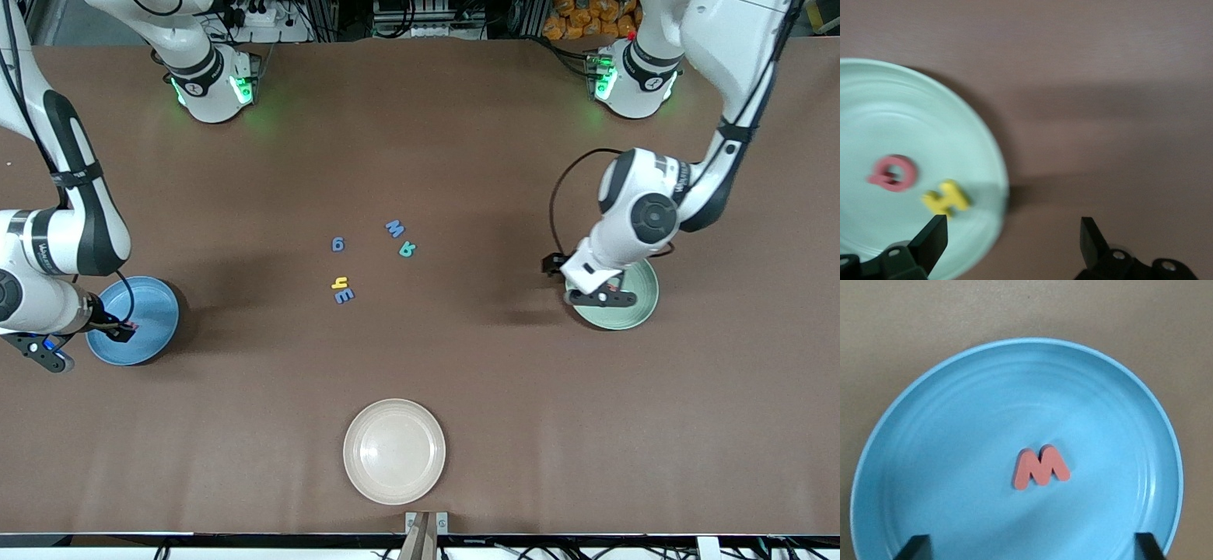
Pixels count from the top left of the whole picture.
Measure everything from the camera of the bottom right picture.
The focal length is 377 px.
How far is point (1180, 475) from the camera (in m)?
0.239
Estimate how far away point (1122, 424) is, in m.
0.245
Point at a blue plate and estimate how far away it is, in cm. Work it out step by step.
Pixel: (940, 462)
Edge pixels: (852, 487), (1182, 487)
Span in pixels = 1182 − 852 = 330 px
Physical span ≈ 19.3 cm
Distance = focal length × physical span / span in pixels = 377 × 19.3 / 330 = 22.0 cm
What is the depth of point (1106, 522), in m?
0.256
